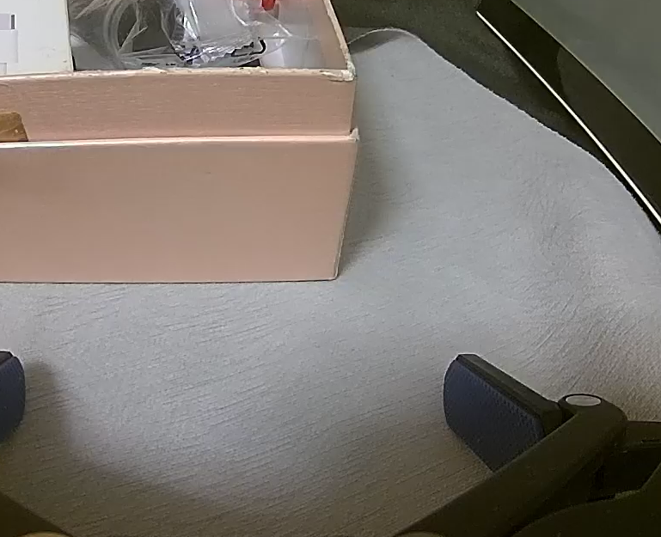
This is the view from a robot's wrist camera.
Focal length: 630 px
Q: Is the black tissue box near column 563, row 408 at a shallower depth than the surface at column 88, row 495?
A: Not in frame
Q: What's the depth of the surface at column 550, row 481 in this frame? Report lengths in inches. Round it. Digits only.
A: 3
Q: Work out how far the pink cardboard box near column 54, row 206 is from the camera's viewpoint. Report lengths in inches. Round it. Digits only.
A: 6
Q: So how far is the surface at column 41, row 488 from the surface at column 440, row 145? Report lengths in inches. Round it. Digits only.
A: 7
